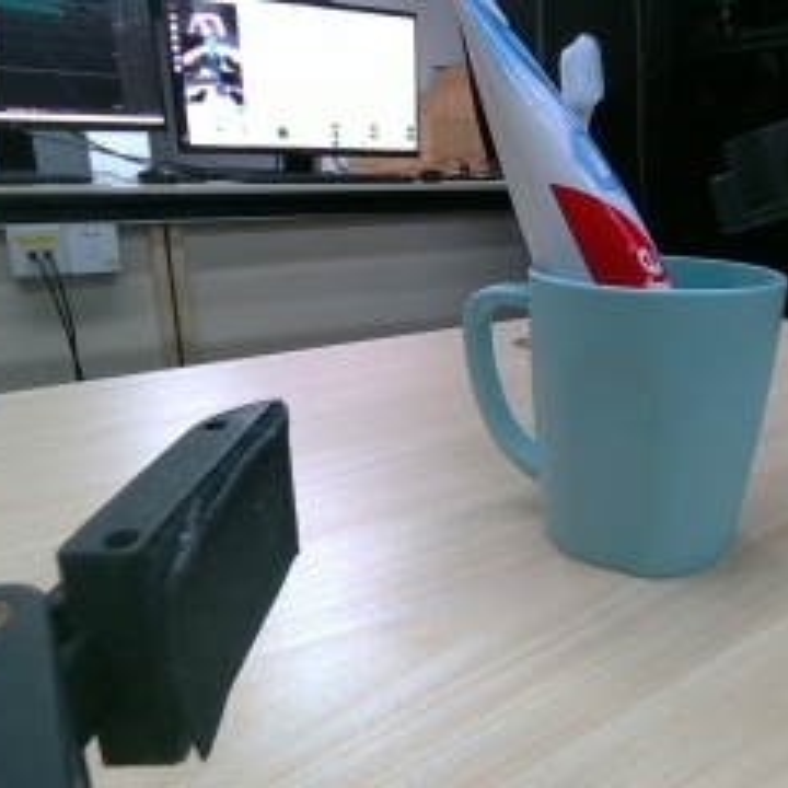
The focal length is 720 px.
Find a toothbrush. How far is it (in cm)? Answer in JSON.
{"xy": [586, 54], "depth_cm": 29.9}
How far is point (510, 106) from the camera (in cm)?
24.0
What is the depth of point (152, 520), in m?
0.069
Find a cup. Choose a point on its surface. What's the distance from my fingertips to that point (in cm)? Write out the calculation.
Where the fingertips would meet: pixel (554, 442), depth ≈ 11.4 cm
Cup: pixel (655, 356), depth ≈ 22.3 cm
Ahead = object depth - fingertip depth = 22.3 - 11.4 = 10.9 cm
Right of the fingertips ≈ 4.1 cm
Down from the fingertips ≈ -2.0 cm
Distance = sqrt(ahead^2 + right^2 + down^2) = sqrt(10.9^2 + 4.1^2 + (-2.0)^2) = 11.8 cm
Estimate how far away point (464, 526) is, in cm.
28.0
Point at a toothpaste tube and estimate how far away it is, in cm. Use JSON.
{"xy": [586, 238], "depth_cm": 23.9}
